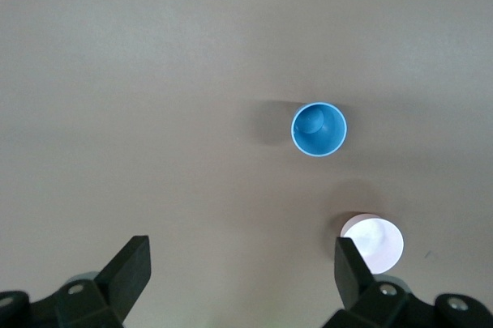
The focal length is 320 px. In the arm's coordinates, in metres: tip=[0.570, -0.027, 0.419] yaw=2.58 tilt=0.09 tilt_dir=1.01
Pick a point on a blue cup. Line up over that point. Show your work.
Blue cup: pixel (319, 129)
Going straight down, the gripper lands at: (256, 129)
Offset right in the image: about 0.116 m
Offset up in the image: about 0.000 m
Image right, in the arm's axes = (cos(yaw), sin(yaw)) = (cos(2.58), sin(2.58)) = (-0.846, 0.533)
Image up, in the arm's axes = (-sin(yaw), cos(yaw)) = (-0.533, -0.846)
Move = offset right * image right + offset up * image up = 0.116 * (-0.846, 0.533) + 0.000 * (-0.533, -0.846) = (-0.098, 0.062) m
New position = tip + move = (0.570, -0.027) + (-0.098, 0.062) = (0.472, 0.035) m
Length of the move = sqrt((-0.098)^2 + 0.062^2) = 0.116 m
Lined up before the move (within 0.02 m)? 0.116 >= 0.02, so no
